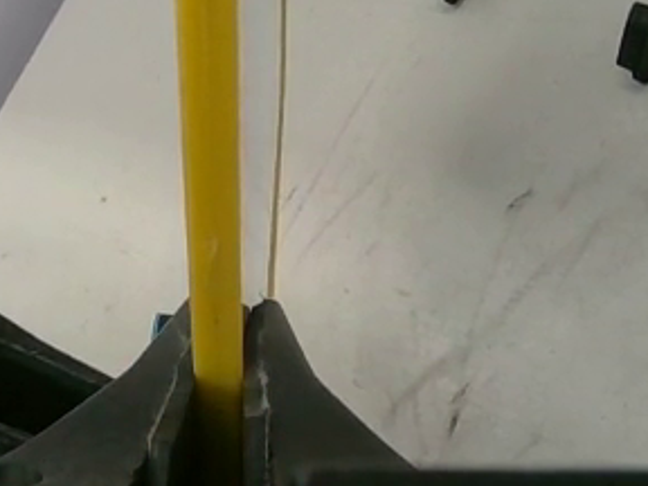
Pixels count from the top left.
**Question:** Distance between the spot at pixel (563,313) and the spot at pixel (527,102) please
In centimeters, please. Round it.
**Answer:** Roughly 13 centimeters

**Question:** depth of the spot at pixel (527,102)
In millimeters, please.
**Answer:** Roughly 482 millimeters

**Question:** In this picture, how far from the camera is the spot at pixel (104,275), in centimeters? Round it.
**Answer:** Roughly 64 centimeters

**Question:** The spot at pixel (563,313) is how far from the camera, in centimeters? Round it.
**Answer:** Roughly 41 centimeters

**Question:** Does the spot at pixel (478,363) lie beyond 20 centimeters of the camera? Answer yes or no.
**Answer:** Yes

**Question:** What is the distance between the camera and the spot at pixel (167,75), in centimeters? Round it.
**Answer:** Roughly 71 centimeters

